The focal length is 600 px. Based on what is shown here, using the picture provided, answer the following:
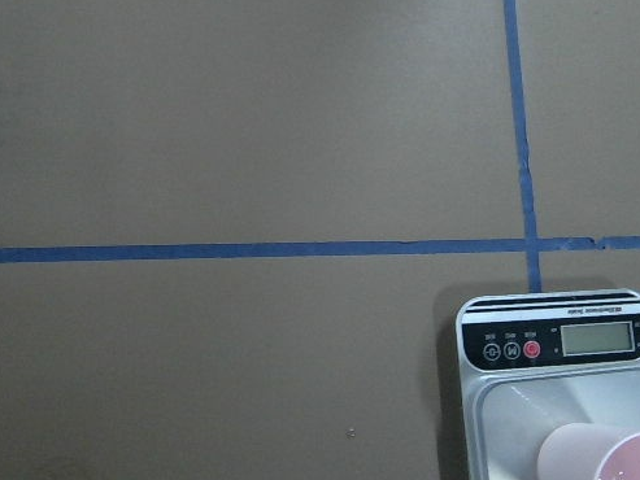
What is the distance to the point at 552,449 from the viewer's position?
15.18 inches

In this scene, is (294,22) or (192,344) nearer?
(192,344)

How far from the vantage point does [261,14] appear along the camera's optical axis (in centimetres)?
44.7

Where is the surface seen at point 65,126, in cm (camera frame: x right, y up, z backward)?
(-17.7, 7.9, -42.1)

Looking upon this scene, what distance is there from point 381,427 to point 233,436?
103 millimetres

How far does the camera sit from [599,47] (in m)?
0.477

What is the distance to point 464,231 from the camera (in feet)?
1.468

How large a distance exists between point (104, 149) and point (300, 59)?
15.5 cm

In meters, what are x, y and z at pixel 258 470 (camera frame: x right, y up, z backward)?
(-0.041, -0.156, -0.411)

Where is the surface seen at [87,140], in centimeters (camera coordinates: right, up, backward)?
(-16.2, 6.9, -42.1)

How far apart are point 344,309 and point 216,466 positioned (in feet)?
0.449

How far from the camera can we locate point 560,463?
0.368 m

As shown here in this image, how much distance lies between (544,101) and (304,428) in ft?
1.001

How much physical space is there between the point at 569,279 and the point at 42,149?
1.285 ft

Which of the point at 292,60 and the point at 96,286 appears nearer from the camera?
the point at 96,286

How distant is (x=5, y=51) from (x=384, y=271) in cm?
30.8

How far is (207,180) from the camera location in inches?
16.87

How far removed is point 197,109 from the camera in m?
0.433

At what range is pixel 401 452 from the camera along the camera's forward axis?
16.70 inches

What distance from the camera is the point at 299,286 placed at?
0.428 meters
